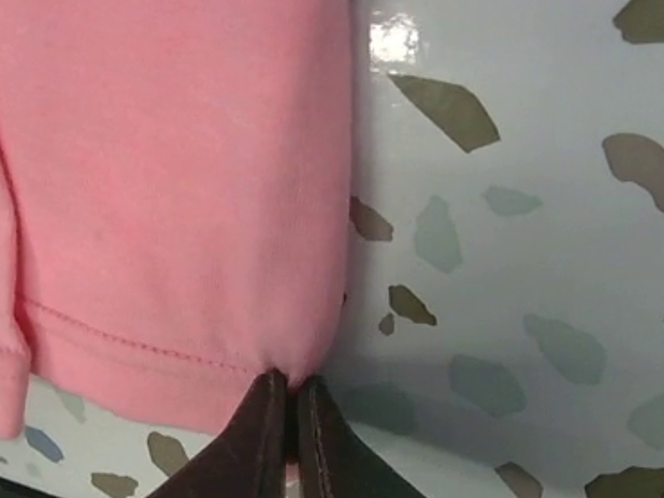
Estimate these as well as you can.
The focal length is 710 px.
The z-distance from the camera to the spot at pixel [574, 99] is 10.2 cm.
The camera sees the spot at pixel [472, 184] at a depth of 11.4 cm.
Of the pair the spot at pixel [85, 302] and the spot at pixel [333, 74], the one farther out is the spot at pixel [85, 302].
